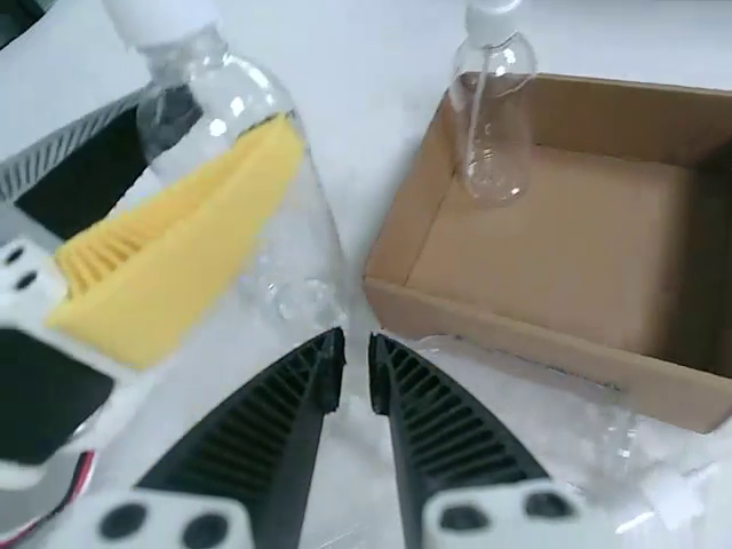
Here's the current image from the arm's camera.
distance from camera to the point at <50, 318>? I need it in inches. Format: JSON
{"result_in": 4}
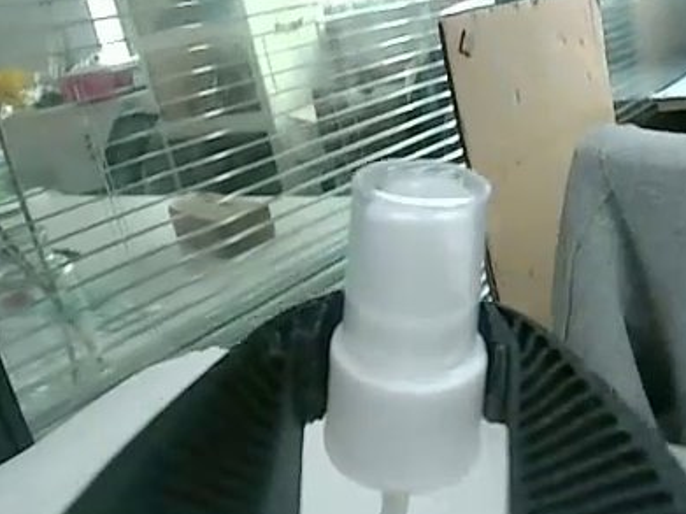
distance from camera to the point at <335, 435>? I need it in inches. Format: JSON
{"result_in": 5}
